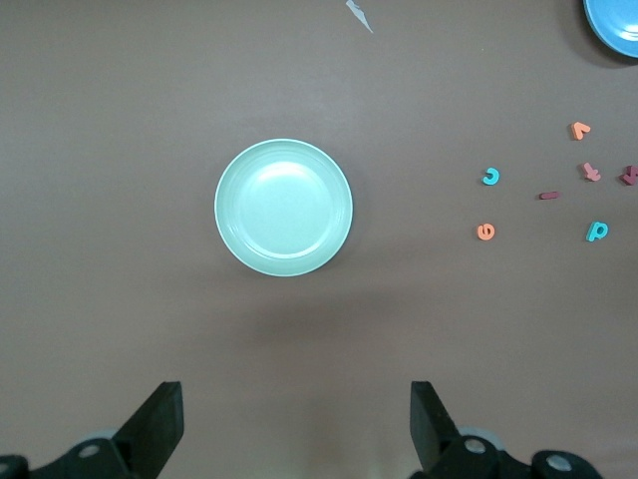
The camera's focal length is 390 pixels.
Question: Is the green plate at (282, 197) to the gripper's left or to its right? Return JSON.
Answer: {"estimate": "left"}

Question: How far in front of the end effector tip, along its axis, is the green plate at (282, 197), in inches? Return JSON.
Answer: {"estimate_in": 16.4}

